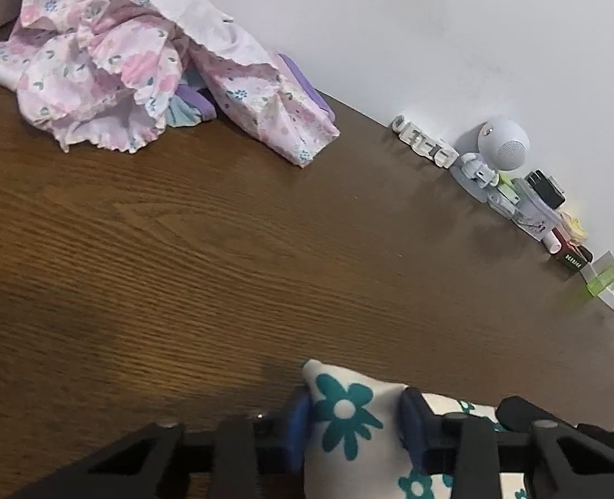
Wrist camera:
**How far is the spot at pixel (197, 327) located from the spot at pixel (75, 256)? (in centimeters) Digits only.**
6.9

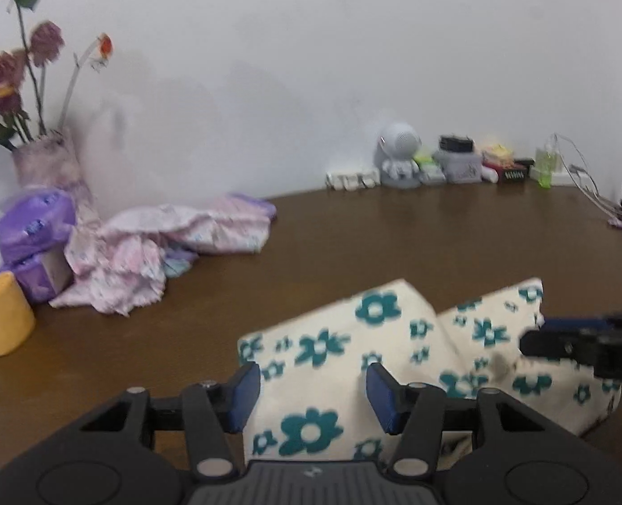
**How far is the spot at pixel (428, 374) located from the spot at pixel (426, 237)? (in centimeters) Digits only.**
31.8

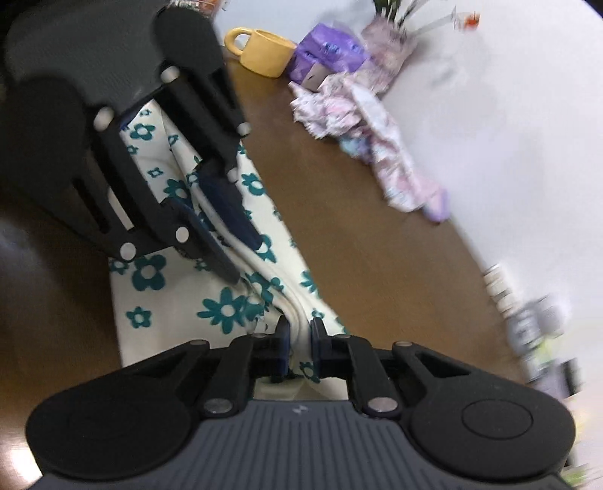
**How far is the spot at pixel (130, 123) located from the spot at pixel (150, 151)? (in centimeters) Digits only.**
5.0

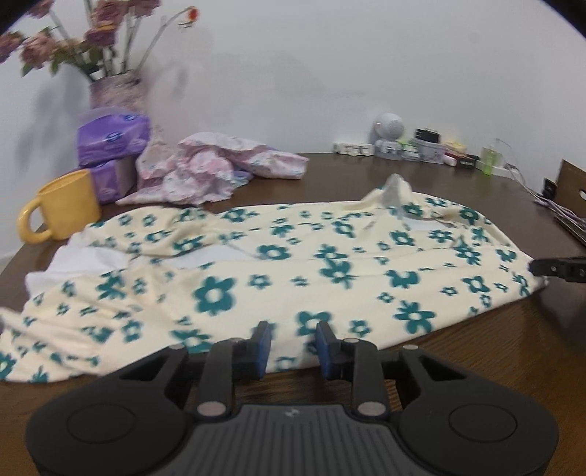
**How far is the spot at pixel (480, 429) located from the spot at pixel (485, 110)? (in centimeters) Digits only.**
119.1

